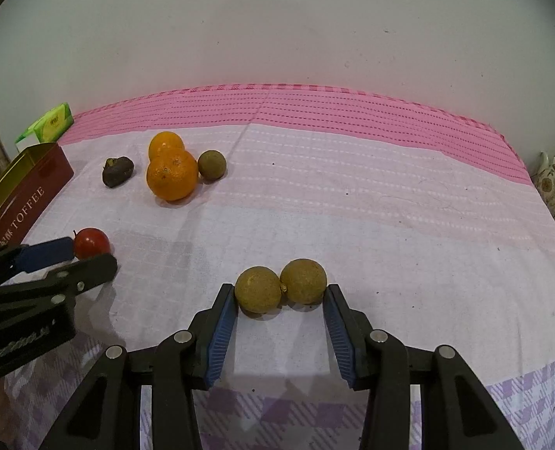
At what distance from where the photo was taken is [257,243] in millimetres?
149

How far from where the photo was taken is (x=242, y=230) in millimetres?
156

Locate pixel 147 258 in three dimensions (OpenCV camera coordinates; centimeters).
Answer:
(-8.6, 2.2, 14.2)

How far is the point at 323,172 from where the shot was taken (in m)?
0.20

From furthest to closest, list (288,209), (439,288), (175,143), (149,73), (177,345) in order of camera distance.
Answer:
1. (149,73)
2. (175,143)
3. (288,209)
4. (439,288)
5. (177,345)

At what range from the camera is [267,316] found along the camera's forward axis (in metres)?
0.12

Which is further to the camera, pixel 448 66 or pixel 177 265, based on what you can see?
pixel 448 66

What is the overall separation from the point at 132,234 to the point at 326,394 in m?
0.16

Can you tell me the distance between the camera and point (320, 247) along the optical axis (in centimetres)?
14.6

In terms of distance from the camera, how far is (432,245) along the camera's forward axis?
0.15 metres

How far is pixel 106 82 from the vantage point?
0.35 meters

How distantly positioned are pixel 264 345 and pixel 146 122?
33.5cm

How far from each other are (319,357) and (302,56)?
0.39 metres

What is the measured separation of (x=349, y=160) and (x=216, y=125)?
158 millimetres

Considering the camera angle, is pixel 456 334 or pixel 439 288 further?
pixel 439 288

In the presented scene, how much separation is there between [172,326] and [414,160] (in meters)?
0.26

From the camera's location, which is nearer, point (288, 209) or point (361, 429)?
point (361, 429)

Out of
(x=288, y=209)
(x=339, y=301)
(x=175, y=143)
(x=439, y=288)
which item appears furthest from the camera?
(x=175, y=143)

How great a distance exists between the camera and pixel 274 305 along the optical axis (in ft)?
0.36

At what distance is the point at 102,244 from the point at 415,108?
16.75 inches

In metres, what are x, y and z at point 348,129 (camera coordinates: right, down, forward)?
(0.081, -0.111, 0.252)

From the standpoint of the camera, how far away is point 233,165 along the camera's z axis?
8.03 inches

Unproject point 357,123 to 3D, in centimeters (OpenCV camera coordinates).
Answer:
(9.6, -12.4, 26.2)
